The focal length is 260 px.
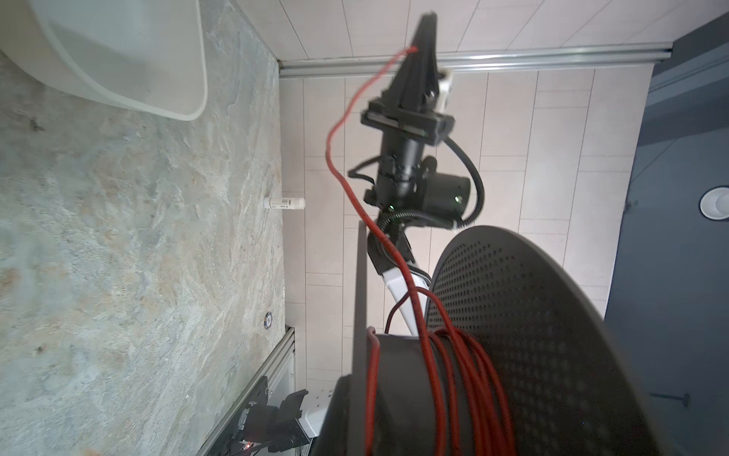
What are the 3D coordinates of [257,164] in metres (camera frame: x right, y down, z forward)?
(-0.212, -0.164, 0.571)

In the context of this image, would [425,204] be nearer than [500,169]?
Yes

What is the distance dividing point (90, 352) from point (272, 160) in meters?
0.496

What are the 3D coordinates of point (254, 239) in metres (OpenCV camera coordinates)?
(-0.219, -0.006, 0.572)

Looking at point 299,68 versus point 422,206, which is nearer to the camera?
point 422,206

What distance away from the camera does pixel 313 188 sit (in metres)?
0.780

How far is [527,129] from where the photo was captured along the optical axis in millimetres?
697

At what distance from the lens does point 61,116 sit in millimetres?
224

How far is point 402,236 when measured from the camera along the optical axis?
0.380 metres

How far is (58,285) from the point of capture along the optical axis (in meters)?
0.225

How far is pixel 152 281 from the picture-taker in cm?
32.0

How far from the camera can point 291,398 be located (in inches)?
20.19

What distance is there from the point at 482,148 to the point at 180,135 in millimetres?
717

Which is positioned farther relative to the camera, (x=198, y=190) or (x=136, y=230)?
(x=198, y=190)

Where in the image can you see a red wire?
(336, 130)

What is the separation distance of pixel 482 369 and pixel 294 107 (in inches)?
31.26

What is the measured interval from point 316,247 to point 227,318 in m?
0.370

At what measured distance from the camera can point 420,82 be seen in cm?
26.7
